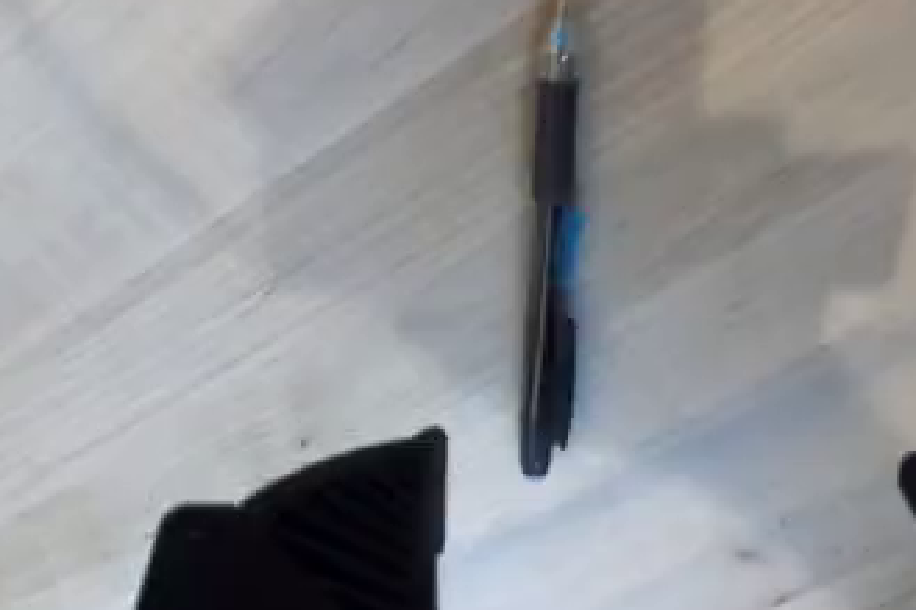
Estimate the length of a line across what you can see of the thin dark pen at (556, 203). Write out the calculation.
True span ≈ 13.9 cm
Edge pixels: (544, 475), (565, 10)
Span in pixels = sqrt((565 - 544)^2 + (475 - 10)^2) = 465 px
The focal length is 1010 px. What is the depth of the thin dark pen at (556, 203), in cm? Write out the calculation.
Distance = focal length * true span / span in pixels = 1010 * 13.9 / 465 = 30.2 cm
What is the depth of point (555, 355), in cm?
30.9
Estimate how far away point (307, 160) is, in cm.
28.5
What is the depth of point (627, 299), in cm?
30.7
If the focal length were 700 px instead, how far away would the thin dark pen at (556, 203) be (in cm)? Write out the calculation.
Distance = focal length * true span / span in pixels = 700 * 13.9 / 465 = 20.9 cm
